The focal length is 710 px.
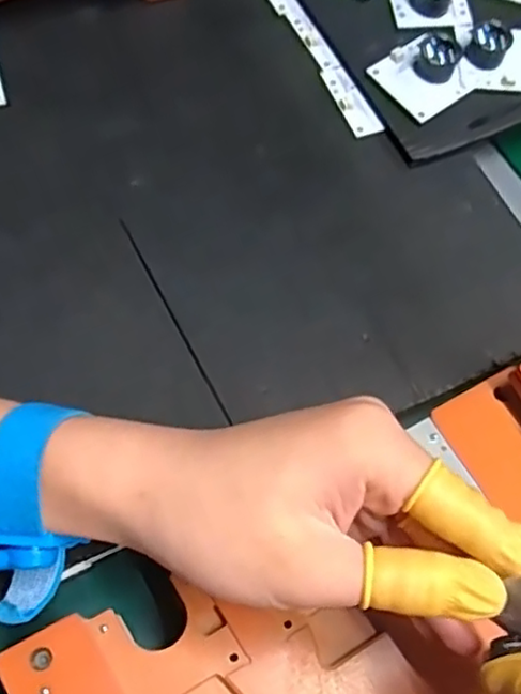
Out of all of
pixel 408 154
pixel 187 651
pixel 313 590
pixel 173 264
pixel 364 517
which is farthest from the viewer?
pixel 408 154

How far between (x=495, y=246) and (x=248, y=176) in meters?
0.13

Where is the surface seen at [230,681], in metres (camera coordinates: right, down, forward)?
(-0.011, 0.125, 0.247)

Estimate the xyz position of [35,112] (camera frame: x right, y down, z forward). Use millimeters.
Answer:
(-113, -114, 389)

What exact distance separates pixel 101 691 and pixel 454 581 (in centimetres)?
13.6

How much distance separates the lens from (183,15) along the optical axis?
17.04 inches

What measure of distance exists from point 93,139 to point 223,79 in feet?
0.27

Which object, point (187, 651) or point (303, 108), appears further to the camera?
point (303, 108)

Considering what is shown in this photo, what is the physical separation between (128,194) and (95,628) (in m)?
0.21

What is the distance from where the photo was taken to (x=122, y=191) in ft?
1.21

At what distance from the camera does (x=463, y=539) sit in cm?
19.9

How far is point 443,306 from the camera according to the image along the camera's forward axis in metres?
0.36

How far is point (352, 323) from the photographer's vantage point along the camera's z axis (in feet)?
1.15

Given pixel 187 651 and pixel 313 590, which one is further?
pixel 187 651

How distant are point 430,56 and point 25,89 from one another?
0.21 m

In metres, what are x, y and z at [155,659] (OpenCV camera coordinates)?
(-0.039, 0.117, 0.250)

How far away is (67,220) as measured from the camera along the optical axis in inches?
14.11

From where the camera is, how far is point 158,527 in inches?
8.25

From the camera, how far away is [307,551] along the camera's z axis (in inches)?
7.78

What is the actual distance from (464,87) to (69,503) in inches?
12.50

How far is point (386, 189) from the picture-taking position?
39.2cm

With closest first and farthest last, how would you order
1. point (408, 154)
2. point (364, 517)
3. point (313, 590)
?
point (313, 590) → point (364, 517) → point (408, 154)

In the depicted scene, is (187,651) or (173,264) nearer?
(187,651)
